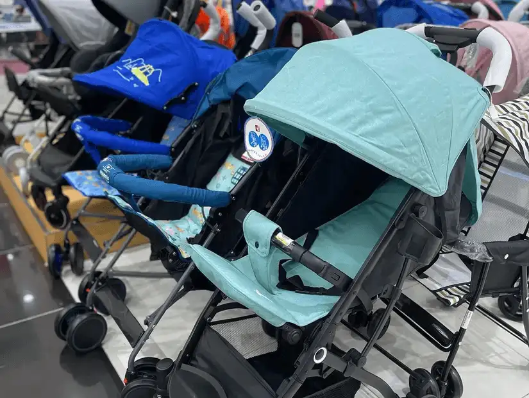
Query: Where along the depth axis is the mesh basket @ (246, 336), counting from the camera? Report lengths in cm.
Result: Estimated at 179.0 centimeters.
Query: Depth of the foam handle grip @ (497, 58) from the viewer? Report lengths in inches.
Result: The camera is 63.3 inches from the foam handle grip @ (497, 58).
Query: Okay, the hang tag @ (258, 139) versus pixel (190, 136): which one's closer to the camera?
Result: The hang tag @ (258, 139).
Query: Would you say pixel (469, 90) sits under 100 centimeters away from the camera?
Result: No
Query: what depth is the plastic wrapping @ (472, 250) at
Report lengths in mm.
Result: Somewhere near 1563 millimeters.
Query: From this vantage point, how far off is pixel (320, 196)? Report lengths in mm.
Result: 1761 millimeters or so.
